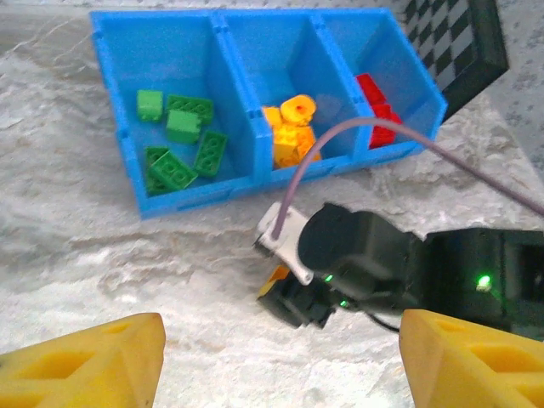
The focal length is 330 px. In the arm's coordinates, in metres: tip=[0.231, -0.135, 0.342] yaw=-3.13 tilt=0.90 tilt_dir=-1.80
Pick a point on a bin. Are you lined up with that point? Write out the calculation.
Bin: pixel (221, 21)
Going straight down, the gripper lands at: (200, 346)
Gap right in the image ~ -0.017 m, ignoring height (the point only appears right of the landing spot because of the viewpoint)
Gap up in the image ~ 0.393 m
Image right, in the arm's axes = (cos(yaw), sin(yaw)) = (cos(-3.13), sin(-3.13)) = (-1.000, -0.012)
Image up, in the arm's axes = (-sin(yaw), cos(yaw)) = (0.012, -1.000)
Move = gap right * image right + gap up * image up = -0.017 * (-1.000, -0.012) + 0.393 * (0.012, -1.000) = (0.022, -0.393) m
Goal = tip + move = (0.231, -0.135) + (0.022, -0.393) = (0.253, -0.528) m
Length of the move = sqrt(0.022**2 + (-0.393)**2) = 0.394 m
Lined up (within 0.02 m)? 0.394 >= 0.02, so no
